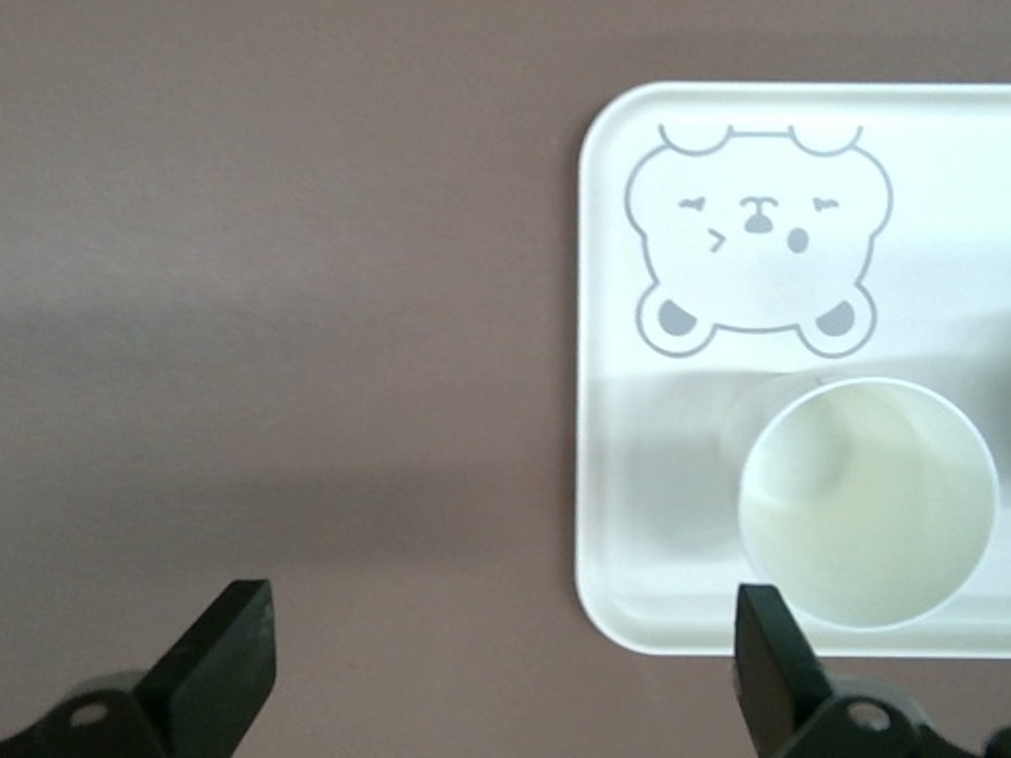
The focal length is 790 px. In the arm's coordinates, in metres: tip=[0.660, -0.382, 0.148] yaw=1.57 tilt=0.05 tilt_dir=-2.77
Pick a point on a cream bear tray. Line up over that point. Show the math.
Cream bear tray: pixel (941, 238)
Going straight down, the gripper lands at: (536, 468)
Offset right in the image ≈ 0.160 m
Offset up in the image ≈ 0.088 m
Image right, in the arm's axes = (cos(yaw), sin(yaw)) = (cos(1.57), sin(1.57)) = (0.001, 1.000)
Image up, in the arm's axes = (-sin(yaw), cos(yaw)) = (-1.000, 0.001)
Move = offset right × image right + offset up × image up = 0.160 × (0.001, 1.000) + 0.088 × (-1.000, 0.001) = (-0.088, 0.160) m
Goal = tip + move = (0.660, -0.382) + (-0.088, 0.160) = (0.572, -0.222) m
Length of the move = √((-0.088)² + 0.160²) = 0.183 m
Lined up already (within 0.02 m)? 0.183 ≥ 0.02, so no
